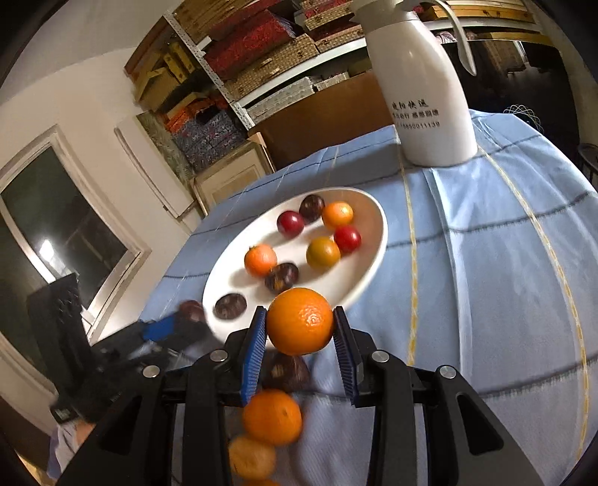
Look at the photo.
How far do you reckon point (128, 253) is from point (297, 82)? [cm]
142.6 centimetres

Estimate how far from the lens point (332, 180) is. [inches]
17.6 inches

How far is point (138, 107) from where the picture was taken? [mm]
1100 millimetres

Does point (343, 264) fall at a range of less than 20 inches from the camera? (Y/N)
Y

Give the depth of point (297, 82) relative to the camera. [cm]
94.5 centimetres

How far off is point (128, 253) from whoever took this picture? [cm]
118.7 centimetres

